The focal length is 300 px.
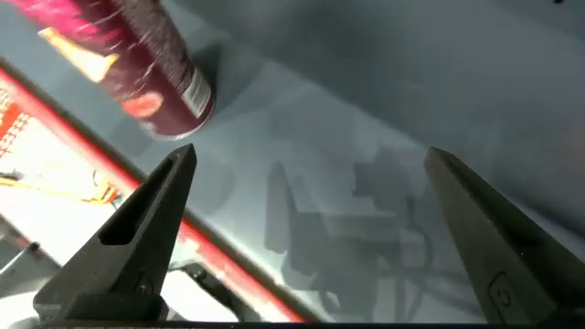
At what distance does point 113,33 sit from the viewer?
14.7cm

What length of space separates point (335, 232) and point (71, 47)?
0.625 feet

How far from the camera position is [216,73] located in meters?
0.269

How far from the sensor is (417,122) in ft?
0.781

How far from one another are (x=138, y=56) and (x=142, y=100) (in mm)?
38

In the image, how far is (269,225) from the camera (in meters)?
0.222

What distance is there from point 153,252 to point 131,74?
0.127m

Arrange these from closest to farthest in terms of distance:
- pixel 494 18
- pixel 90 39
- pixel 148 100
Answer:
pixel 90 39 < pixel 148 100 < pixel 494 18

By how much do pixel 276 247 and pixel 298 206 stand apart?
0.033m

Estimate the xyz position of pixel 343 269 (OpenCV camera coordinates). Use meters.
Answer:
(0.037, 0.073, 0.208)

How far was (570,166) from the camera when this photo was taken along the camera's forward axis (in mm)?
217

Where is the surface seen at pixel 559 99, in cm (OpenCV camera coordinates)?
(21.2, -5.1, 23.2)

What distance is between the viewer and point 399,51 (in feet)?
0.850

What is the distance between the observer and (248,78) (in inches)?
10.42

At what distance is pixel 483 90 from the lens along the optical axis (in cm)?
24.1

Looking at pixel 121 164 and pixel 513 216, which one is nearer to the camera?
pixel 513 216

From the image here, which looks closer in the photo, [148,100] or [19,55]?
[148,100]

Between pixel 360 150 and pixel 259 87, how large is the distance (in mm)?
103

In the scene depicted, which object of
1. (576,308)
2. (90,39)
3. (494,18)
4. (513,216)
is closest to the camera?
(576,308)

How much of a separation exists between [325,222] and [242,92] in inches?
5.16

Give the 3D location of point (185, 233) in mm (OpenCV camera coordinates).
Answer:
(-79, 53, 226)

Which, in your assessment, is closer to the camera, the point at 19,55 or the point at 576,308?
the point at 576,308

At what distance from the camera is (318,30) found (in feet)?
0.897
